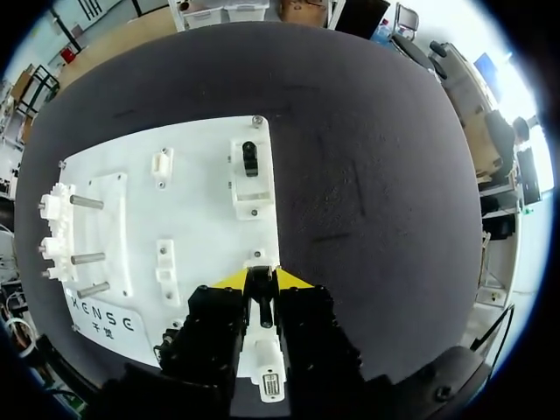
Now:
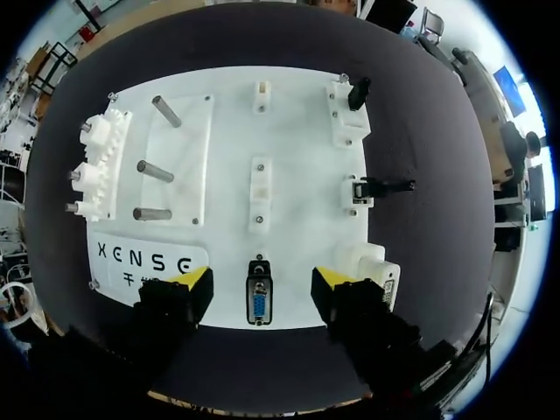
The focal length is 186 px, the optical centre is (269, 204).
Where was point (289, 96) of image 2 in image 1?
[190, 162]
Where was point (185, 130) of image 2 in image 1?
[107, 212]
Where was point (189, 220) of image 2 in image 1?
[121, 291]
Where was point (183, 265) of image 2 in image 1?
[126, 323]
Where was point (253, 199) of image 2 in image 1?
[160, 281]
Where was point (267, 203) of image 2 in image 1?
[172, 283]
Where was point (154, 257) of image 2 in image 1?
[107, 314]
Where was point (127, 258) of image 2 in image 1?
[91, 312]
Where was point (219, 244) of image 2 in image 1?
[146, 311]
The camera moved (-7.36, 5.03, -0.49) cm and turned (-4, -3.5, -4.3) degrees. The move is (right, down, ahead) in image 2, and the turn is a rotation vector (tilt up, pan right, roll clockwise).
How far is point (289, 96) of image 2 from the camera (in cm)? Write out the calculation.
In image 1: (190, 162)
Lens distortion: too large to triangulate
Depth ≈ 15.2 cm
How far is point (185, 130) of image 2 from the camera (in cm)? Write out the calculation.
In image 1: (107, 212)
Lens distortion: too large to triangulate
Depth ≈ 14.0 cm
